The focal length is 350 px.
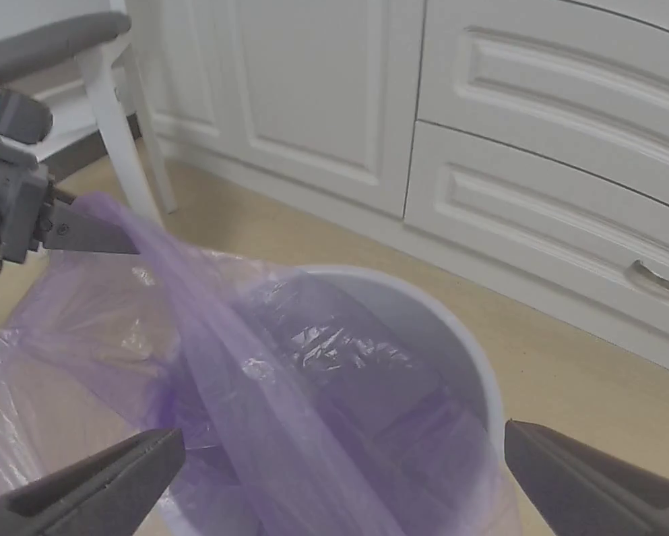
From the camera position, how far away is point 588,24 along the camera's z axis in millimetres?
261

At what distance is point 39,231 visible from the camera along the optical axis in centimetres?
16.7

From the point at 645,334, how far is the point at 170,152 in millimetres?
1158

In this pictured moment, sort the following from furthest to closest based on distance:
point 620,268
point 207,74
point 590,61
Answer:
point 207,74
point 620,268
point 590,61

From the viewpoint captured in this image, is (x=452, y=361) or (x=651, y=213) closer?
(x=452, y=361)

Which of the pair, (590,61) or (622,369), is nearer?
(590,61)

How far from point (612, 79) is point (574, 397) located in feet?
1.364

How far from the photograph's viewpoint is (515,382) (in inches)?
17.87

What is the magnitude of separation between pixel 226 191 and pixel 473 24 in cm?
64.2

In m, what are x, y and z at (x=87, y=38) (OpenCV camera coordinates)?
(-0.205, -0.187, 0.216)

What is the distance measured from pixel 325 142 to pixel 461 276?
331 millimetres

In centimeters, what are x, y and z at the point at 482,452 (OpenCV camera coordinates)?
(8.6, 10.9, 18.3)

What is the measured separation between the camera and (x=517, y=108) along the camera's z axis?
36.6 centimetres

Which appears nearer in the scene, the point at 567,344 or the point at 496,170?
the point at 496,170

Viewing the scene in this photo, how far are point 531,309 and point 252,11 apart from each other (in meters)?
0.678

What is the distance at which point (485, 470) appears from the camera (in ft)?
0.560

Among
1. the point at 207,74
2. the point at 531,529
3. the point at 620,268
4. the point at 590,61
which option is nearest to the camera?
the point at 590,61

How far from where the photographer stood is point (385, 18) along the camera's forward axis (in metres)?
0.385

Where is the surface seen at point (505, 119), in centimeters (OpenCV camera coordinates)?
(21.1, -18.1, 38.2)

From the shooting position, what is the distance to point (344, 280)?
28.5cm

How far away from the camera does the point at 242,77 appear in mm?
586

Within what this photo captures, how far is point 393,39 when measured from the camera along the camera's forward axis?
1.306ft

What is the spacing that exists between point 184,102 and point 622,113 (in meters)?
0.825
